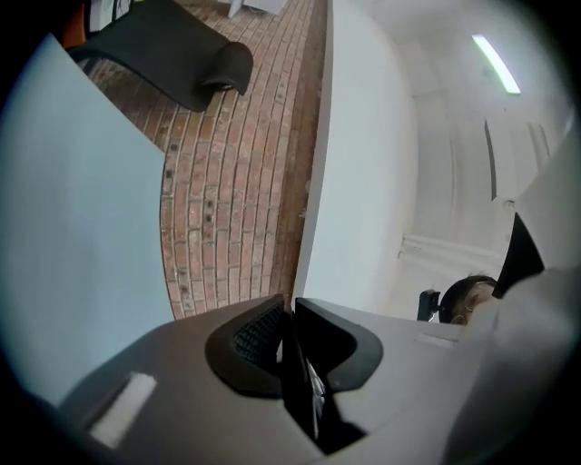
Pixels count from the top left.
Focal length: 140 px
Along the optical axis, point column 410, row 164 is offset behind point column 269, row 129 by 55.4 centimeters.
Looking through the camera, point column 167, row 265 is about 47.3 centimeters away.
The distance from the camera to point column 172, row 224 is 46.0 centimeters.
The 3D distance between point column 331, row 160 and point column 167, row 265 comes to 89.7 centimeters.
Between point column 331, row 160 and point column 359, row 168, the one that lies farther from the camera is point column 359, row 168.
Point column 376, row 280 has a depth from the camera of 111.8 centimeters.
